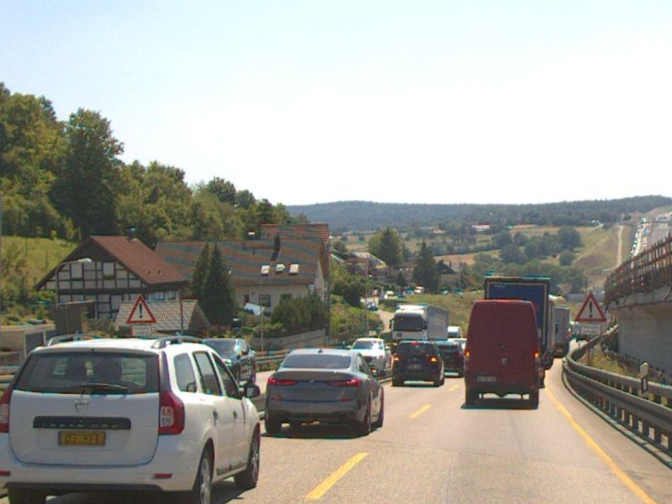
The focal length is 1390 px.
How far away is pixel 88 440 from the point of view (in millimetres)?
11200

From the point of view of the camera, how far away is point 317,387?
22816 mm

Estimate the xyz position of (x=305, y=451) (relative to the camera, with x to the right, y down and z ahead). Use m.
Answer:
(-0.43, 2.69, 19.64)

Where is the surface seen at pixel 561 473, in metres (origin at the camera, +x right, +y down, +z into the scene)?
(2.78, 2.60, 16.82)

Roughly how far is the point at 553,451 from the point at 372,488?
20.2ft

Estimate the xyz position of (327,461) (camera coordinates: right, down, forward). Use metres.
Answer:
(-0.11, 2.63, 18.20)

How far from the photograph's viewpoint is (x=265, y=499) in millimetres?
13812

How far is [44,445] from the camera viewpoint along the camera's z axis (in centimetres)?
1115

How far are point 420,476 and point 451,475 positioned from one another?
421mm

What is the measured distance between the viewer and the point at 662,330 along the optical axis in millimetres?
63428

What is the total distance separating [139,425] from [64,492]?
751 mm

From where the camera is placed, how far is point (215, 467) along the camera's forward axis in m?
12.6

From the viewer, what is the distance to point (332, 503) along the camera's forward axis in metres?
13.5

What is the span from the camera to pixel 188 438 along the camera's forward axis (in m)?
11.6

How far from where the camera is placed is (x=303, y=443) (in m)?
21.4
